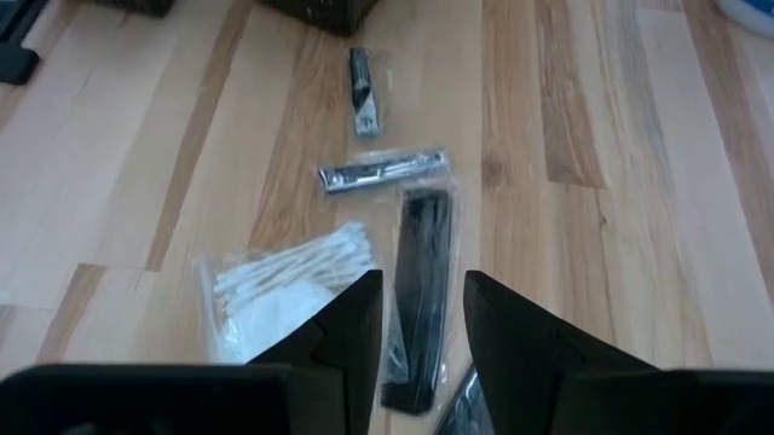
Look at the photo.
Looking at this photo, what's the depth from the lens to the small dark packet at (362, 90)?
0.268 m
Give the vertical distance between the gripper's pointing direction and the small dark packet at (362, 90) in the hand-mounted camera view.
0.044 m up
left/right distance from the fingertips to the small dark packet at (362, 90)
0.027 m left
